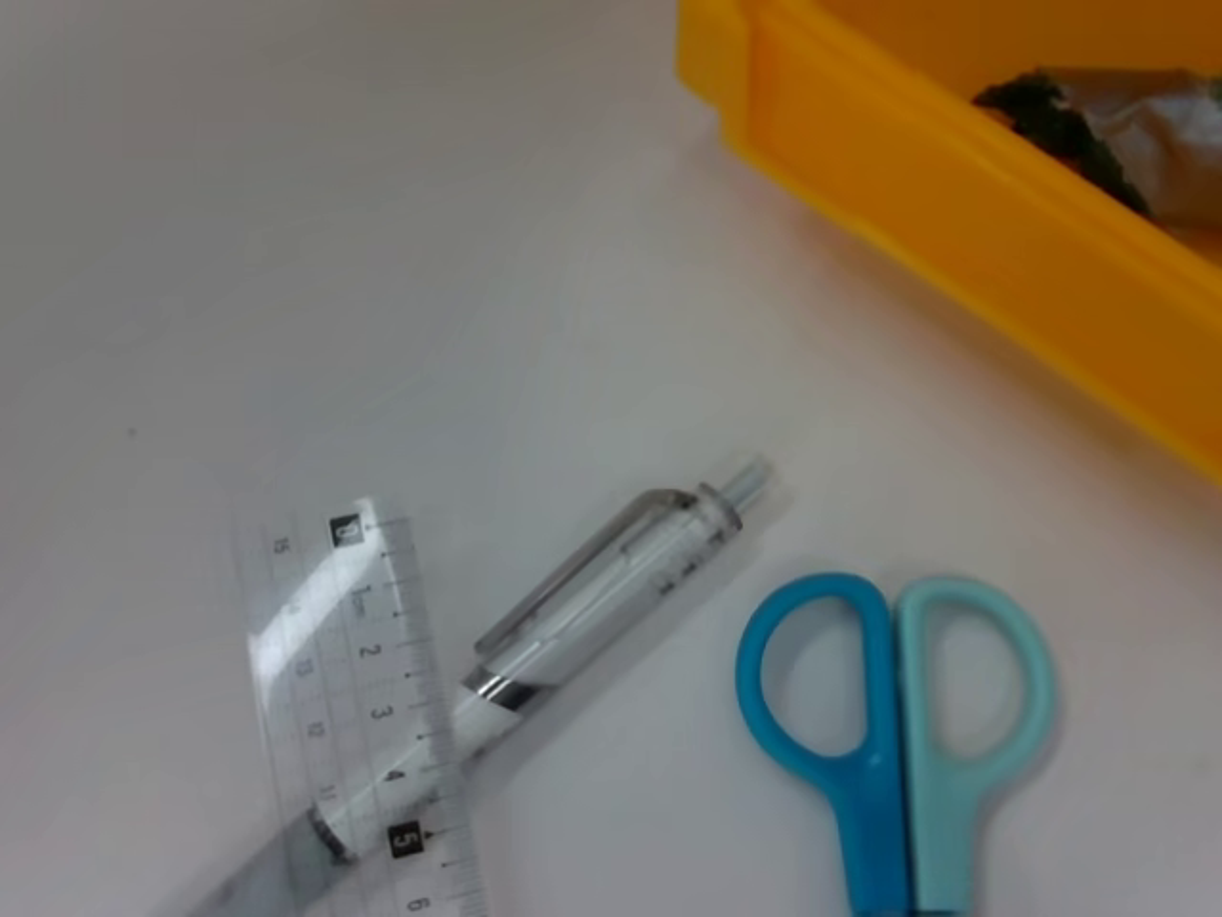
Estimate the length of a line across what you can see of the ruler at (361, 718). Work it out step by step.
Real size ≈ 3.0 cm
Edge pixels: (266, 737), (444, 703)
Size in pixels = √((444 − 266)² + (737 − 703)²) = 181 px
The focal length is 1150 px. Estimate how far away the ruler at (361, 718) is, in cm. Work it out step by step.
Distance from the camera = focal length × real size / size in pixels = 1150 × 3.0 / 181 = 19.1 cm
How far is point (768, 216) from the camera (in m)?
0.221
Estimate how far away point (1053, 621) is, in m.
0.201
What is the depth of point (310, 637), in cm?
19.6
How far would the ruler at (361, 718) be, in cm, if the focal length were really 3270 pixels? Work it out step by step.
Distance from the camera = focal length × real size / size in pixels = 3270 × 3.0 / 181 = 54.2 cm
